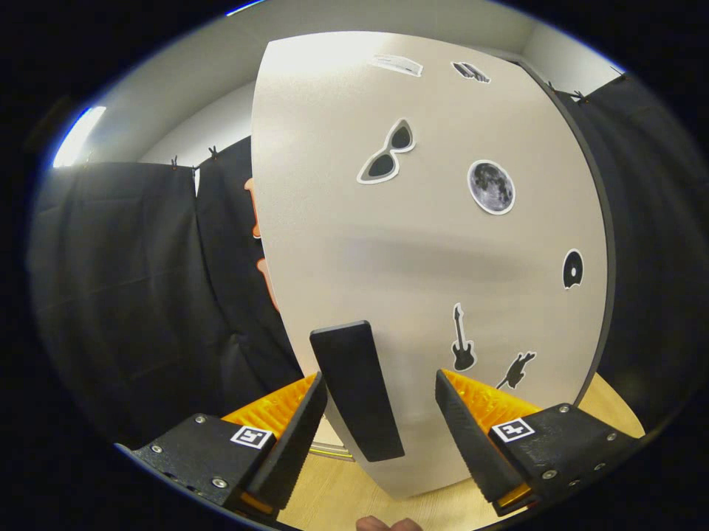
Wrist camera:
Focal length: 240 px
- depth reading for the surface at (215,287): 83.3 cm.
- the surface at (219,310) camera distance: 82.4 cm.
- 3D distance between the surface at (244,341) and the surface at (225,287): 24.2 cm.
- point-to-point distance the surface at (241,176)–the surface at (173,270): 47.6 cm.
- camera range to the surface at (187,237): 79.0 cm.
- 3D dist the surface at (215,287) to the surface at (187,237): 26.0 cm.
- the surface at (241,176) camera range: 78.3 cm.
